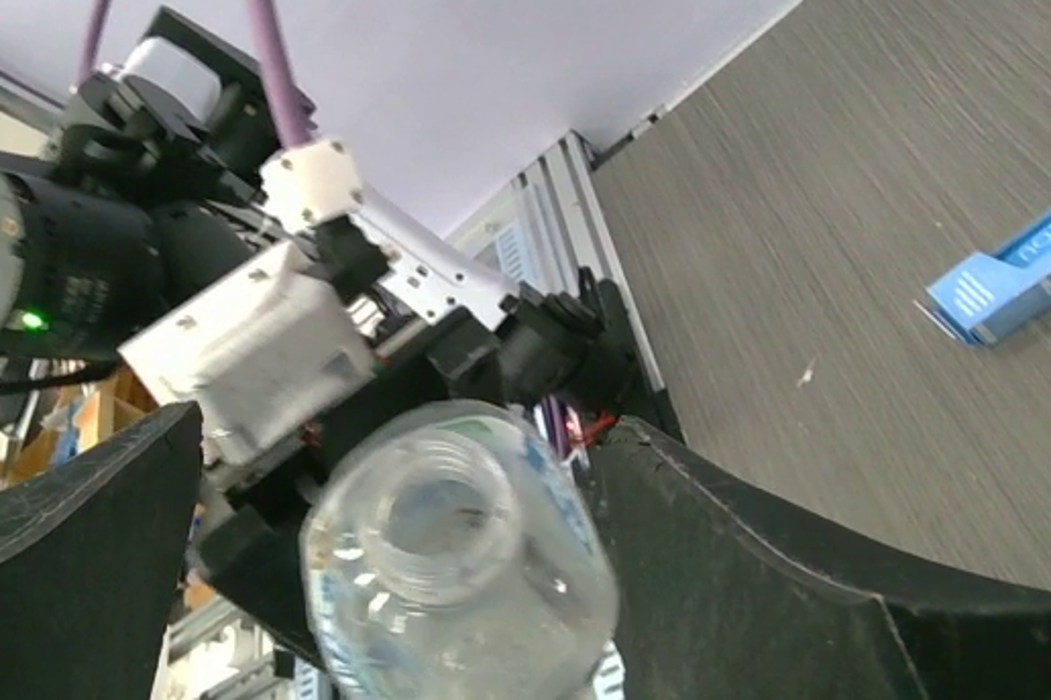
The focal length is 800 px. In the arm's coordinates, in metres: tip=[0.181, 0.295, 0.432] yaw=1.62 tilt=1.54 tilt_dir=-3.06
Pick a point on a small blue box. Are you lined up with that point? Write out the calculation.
Small blue box: pixel (988, 296)
Where the gripper would land, going straight down: (497, 467)
Gap right in the image ≈ 0.065 m
Gap up in the image ≈ 0.207 m
Image right, in the arm's axes = (cos(yaw), sin(yaw)) = (cos(1.62), sin(1.62)) = (-0.049, 0.999)
Image up, in the arm's axes = (-sin(yaw), cos(yaw)) = (-0.999, -0.049)
Move = gap right * image right + gap up * image up = 0.065 * (-0.049, 0.999) + 0.207 * (-0.999, -0.049) = (-0.210, 0.055) m
Target = tip + move = (0.181, 0.295) + (-0.210, 0.055) = (-0.029, 0.350) m
Length of the move = sqrt((-0.210)^2 + 0.055^2) = 0.217 m
Lined up (within 0.02 m)? 0.217 >= 0.02, so no
